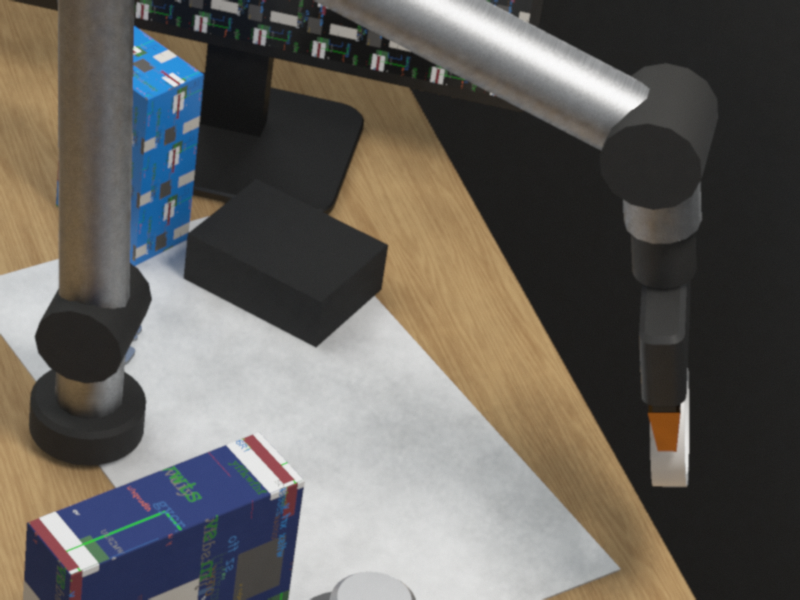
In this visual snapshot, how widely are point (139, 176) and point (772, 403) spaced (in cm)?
69.6

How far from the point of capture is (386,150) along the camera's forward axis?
2.431m

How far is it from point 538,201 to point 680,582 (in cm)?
105.5

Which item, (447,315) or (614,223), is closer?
(447,315)

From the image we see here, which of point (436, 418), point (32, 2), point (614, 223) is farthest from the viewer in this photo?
point (614, 223)

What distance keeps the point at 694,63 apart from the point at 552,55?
0.890 metres

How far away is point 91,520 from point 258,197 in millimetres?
519

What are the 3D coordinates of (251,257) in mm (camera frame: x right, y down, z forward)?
(-120, -34, 2209)

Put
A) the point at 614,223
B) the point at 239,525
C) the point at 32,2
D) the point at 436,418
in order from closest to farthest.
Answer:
1. the point at 239,525
2. the point at 436,418
3. the point at 32,2
4. the point at 614,223

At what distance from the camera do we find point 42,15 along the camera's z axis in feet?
8.292

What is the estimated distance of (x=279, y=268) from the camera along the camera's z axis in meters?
2.202

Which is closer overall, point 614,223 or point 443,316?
point 443,316

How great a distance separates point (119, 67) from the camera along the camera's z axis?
1867mm

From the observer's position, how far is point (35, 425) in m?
2.067

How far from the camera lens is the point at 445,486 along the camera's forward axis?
210.1 cm

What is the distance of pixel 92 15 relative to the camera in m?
1.833

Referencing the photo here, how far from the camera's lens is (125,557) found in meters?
1.797

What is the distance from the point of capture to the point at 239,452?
1.883m

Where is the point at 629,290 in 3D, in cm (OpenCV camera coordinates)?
(23.9, -1.0, 284.9)

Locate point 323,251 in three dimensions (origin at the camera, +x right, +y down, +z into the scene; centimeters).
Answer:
(-6.2, -4.0, 222.6)

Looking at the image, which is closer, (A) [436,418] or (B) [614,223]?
(A) [436,418]

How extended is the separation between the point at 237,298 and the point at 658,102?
0.564 metres

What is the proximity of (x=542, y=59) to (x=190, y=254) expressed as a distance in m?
0.548
